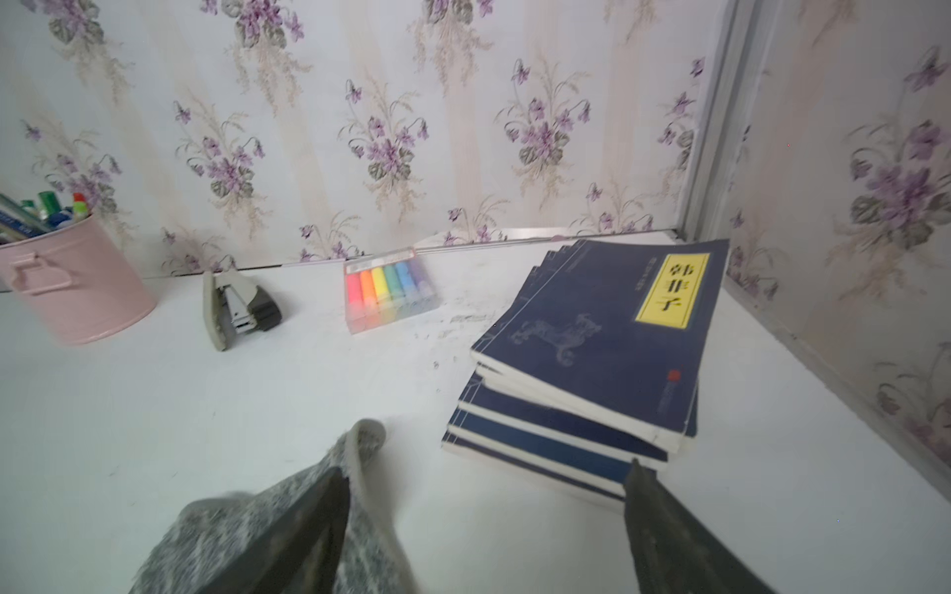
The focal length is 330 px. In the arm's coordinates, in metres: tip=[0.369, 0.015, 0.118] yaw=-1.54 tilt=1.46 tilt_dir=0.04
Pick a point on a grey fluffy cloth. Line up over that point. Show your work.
Grey fluffy cloth: pixel (216, 526)
Where the gripper would land: below the image
Gap right in the image ≈ -0.167 m
Gap up in the image ≈ 0.043 m
Image right, in the arm's axes = (cos(yaw), sin(yaw)) = (cos(-1.54), sin(-1.54)) = (0.031, -1.000)
Image up, in the arm's axes = (-sin(yaw), cos(yaw)) = (1.000, 0.031)
Move = gap right × image right + gap up × image up = -0.167 × (0.031, -1.000) + 0.043 × (1.000, 0.031) = (0.038, 0.168) m
Target = tip + move = (0.369, 0.015) + (0.038, 0.168) = (0.407, 0.183) m
Length of the move = √(0.038² + 0.168²) = 0.172 m
Lined up before moving (within 0.02 m)? 0.172 ≥ 0.02, so no
